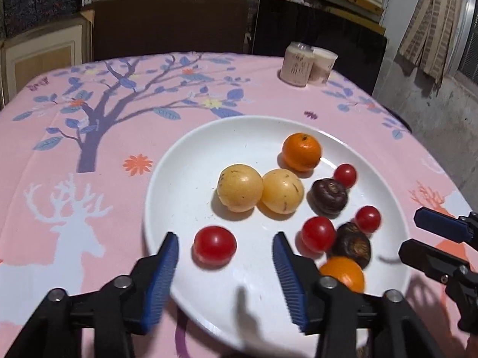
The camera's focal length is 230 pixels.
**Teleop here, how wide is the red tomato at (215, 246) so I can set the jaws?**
Around 3.0cm, I'd say.

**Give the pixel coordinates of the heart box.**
I can't spot any heart box.

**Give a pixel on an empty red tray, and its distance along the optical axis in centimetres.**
I can't answer that: there isn't an empty red tray in the photo.

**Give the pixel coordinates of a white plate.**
(187, 196)

